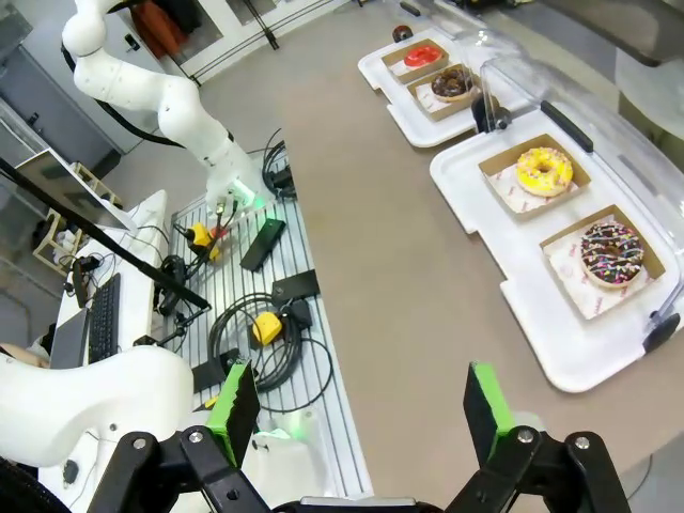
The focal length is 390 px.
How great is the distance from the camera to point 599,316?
1.382 feet

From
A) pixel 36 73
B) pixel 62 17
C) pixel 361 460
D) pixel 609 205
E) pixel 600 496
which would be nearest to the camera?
pixel 600 496

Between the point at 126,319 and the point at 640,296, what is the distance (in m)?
1.152

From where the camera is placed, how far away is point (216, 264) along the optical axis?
1.022m

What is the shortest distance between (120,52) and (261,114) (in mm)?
1921

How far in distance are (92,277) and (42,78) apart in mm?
3588

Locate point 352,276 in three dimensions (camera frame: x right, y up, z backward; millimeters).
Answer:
(15, -17, -634)

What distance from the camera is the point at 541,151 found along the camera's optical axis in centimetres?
55.3

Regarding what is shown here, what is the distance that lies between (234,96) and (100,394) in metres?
3.432

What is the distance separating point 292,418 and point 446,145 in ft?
1.942

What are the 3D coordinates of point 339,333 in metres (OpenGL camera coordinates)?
(-0.005, -0.105, -0.589)

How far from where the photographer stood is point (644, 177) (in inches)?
12.18

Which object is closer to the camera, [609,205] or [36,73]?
[609,205]

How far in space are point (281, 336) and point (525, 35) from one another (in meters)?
2.656

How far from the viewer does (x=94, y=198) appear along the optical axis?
2.839 ft

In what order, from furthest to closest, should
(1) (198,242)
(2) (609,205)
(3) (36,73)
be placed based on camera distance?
(3) (36,73) → (1) (198,242) → (2) (609,205)

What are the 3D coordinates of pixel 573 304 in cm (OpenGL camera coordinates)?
(30.2, -5.0, -44.5)

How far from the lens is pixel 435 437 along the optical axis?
44.9 cm

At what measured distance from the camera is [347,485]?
1.952 feet

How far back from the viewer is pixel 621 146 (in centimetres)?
34.0

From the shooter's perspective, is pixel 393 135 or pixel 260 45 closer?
pixel 393 135

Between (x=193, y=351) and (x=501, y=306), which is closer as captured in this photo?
(x=501, y=306)

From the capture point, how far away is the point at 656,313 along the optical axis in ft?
1.079
